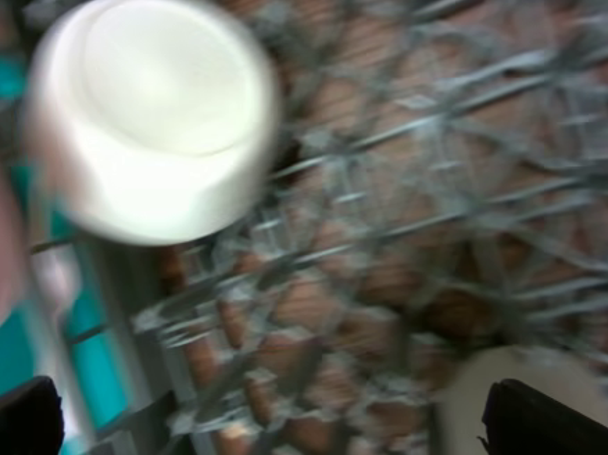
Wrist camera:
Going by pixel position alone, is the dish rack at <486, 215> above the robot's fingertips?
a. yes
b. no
a.
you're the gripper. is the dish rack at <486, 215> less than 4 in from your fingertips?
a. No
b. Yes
a.
